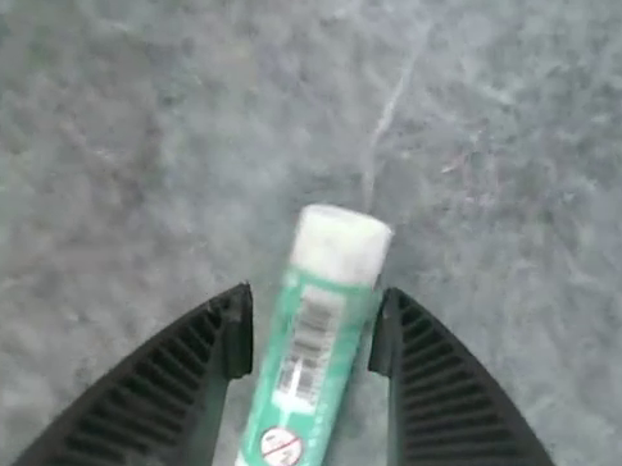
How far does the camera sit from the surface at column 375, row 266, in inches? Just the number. 5.1
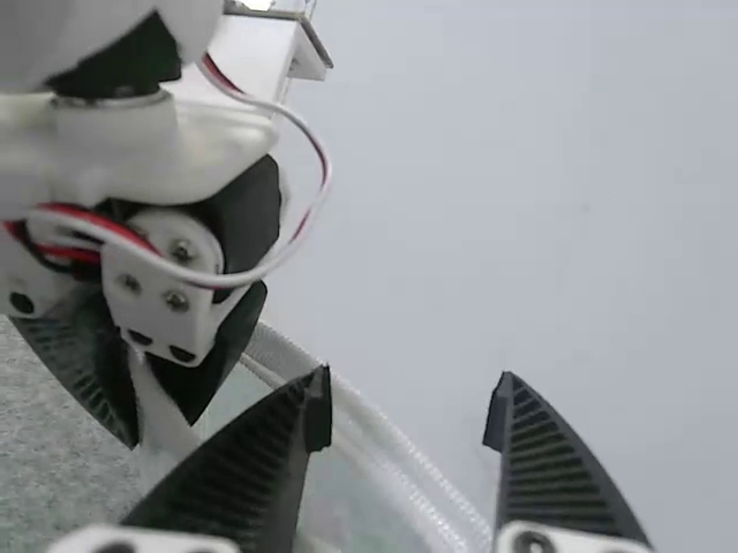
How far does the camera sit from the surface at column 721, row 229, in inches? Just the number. 14.0
